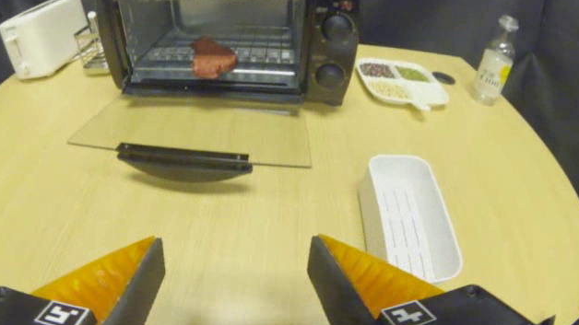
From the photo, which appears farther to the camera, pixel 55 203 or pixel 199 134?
pixel 199 134

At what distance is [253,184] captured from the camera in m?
0.31

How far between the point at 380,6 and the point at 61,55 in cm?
79.4

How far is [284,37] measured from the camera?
0.53 m

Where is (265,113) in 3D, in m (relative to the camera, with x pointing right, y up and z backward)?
(-0.034, 0.079, -0.417)

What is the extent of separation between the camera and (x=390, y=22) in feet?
2.24

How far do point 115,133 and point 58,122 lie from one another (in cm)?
11.6

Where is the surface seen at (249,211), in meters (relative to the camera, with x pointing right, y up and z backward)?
(-0.038, -0.056, -0.287)

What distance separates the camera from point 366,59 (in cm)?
56.4

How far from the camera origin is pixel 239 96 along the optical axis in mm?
404

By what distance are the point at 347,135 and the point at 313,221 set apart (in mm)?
157

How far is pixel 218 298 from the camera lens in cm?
21.2

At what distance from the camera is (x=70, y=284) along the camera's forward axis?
83 mm

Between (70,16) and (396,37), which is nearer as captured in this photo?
(70,16)

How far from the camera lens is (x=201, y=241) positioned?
25.3cm

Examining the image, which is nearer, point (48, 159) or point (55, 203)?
point (55, 203)

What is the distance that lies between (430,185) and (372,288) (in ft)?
0.68

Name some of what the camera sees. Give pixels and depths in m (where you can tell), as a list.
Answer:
- empty white tray (411, 216): 0.286 m
- black toaster oven (327, 44): 0.344 m
- small clear bottle (495, 61)
- white toaster (42, 34): 0.379 m
- dark handle (184, 159): 0.266 m
